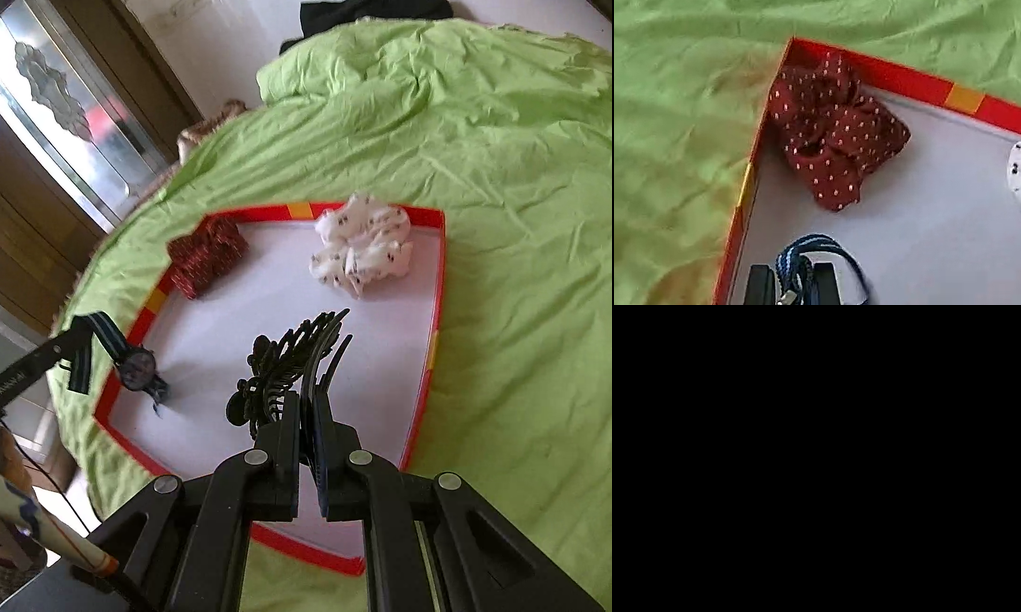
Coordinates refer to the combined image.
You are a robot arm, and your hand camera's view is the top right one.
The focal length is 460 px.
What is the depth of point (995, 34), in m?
0.423
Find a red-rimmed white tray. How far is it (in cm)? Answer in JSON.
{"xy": [945, 88], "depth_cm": 29.6}
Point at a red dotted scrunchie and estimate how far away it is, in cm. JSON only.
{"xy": [832, 127], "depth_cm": 23.6}
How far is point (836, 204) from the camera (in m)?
0.224
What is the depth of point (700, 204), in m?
0.225
